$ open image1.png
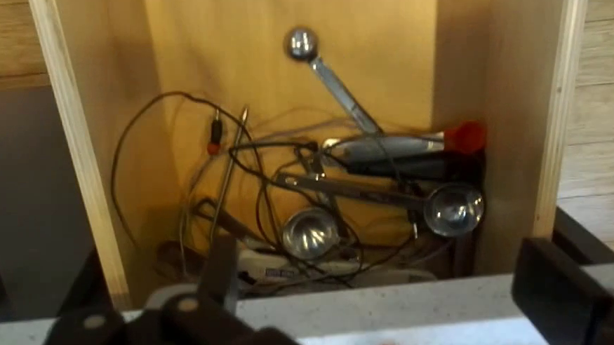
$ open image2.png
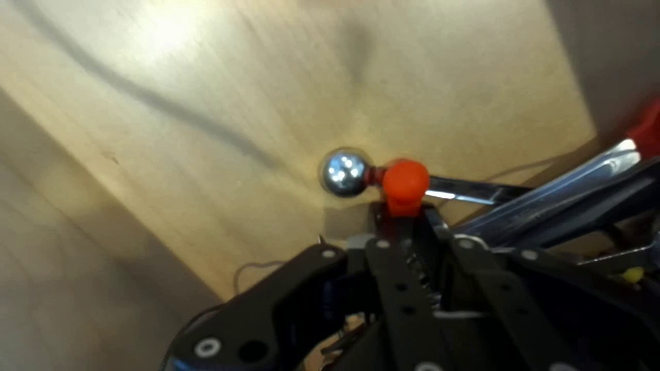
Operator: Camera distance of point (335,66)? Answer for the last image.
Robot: I'd say 14.4 cm.
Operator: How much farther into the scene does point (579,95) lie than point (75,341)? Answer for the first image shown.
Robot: Roughly 109.1 cm.
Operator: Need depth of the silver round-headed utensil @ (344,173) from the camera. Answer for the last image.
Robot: I'd estimate 15.8 cm.
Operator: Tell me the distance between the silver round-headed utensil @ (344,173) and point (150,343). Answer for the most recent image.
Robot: Estimated: 10.9 cm.
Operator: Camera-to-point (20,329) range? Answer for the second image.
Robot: It's 12.3 cm away.
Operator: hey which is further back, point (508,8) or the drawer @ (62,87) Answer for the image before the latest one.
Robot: Point (508,8) lies farther out.
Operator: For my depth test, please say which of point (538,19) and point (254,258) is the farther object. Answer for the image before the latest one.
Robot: My answer is point (254,258).
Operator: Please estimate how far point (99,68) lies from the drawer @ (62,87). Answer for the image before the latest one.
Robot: Close to 3.9 cm.
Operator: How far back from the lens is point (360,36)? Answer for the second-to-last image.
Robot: That's 34.4 cm.
